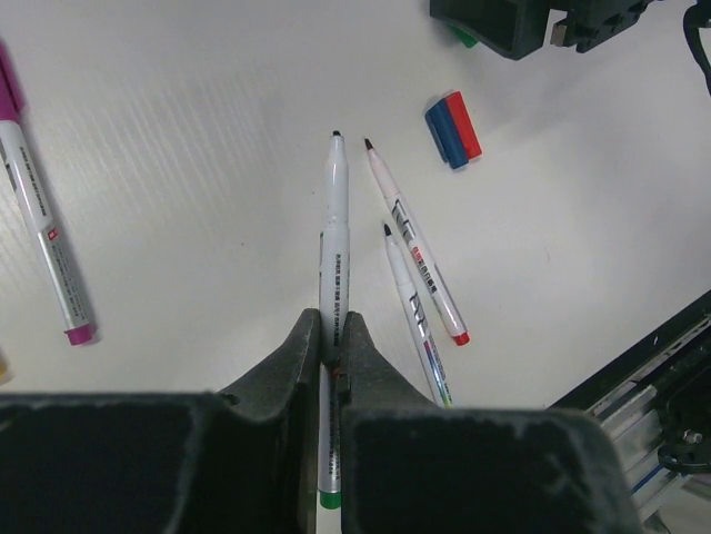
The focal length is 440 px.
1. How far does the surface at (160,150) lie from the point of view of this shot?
0.211 metres
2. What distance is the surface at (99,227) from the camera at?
0.202 metres
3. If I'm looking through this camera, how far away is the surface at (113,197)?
0.204 metres
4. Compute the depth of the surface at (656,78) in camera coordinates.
0.335 metres
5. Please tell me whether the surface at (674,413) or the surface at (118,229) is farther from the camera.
the surface at (674,413)
